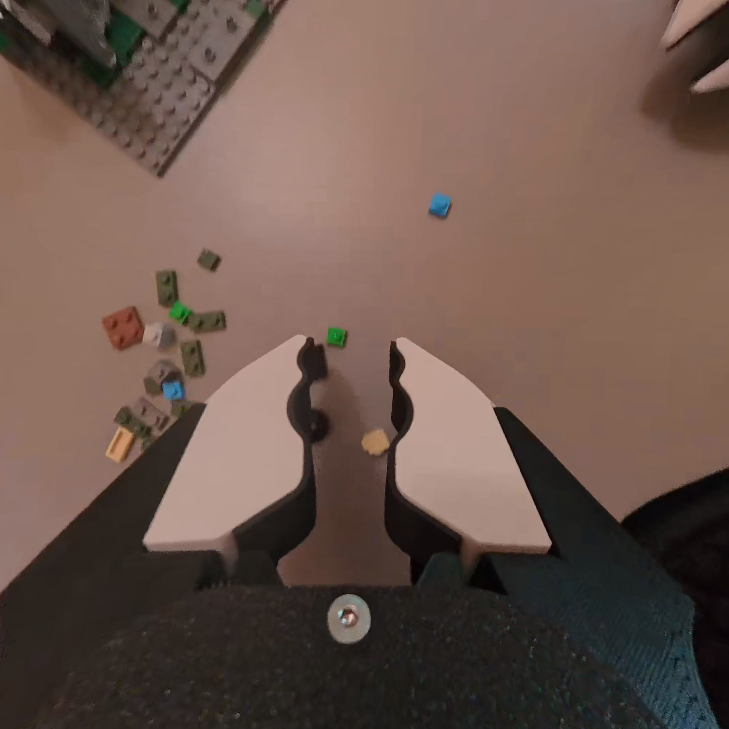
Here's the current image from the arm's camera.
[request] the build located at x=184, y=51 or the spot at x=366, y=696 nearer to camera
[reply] The spot at x=366, y=696
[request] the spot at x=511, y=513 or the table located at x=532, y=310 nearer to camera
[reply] The spot at x=511, y=513
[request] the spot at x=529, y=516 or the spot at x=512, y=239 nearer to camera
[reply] The spot at x=529, y=516
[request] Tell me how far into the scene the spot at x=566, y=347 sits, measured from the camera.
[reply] About 6.5 inches
